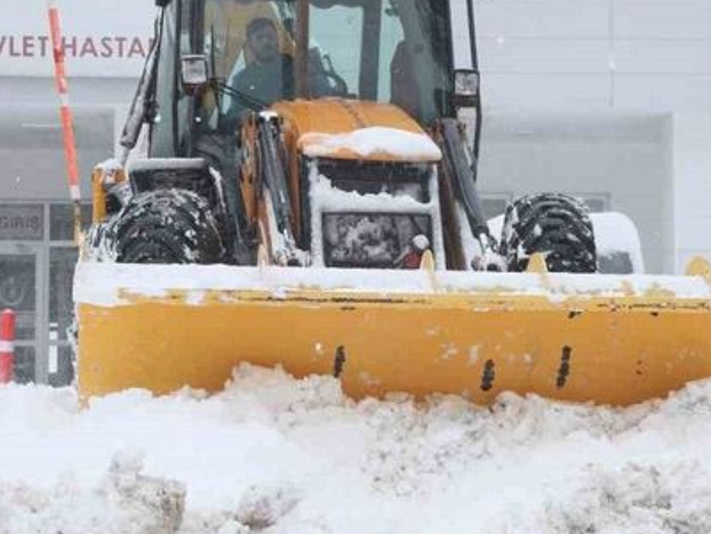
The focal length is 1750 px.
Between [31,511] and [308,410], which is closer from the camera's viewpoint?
[31,511]

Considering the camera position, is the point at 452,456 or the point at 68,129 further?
the point at 68,129

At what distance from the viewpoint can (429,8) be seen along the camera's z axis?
9.09 meters

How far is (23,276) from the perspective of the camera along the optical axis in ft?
70.0

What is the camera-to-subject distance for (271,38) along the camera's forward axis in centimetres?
880

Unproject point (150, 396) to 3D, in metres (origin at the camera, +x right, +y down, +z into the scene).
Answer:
(-0.82, 0.52, 7.07)

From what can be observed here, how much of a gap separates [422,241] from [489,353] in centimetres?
82

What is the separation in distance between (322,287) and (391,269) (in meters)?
0.76

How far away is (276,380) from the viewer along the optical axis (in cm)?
711

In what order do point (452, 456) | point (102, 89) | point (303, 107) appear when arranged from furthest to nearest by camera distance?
point (102, 89), point (303, 107), point (452, 456)

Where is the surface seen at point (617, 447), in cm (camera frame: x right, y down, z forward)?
(102, 70, 677)

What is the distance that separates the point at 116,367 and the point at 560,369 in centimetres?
183

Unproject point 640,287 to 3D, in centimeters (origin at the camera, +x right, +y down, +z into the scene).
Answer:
(114, 8, 698)

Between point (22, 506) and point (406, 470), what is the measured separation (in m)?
1.69

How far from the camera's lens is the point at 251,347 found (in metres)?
7.12

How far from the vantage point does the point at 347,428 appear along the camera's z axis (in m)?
6.91

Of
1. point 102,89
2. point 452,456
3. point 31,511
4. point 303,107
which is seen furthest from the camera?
point 102,89

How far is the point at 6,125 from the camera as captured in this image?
18742 mm

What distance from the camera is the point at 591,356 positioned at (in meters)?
7.26

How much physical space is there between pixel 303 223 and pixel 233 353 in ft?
2.85

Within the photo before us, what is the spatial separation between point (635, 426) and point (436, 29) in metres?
2.83

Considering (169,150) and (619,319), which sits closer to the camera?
(619,319)

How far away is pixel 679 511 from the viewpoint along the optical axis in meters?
5.55
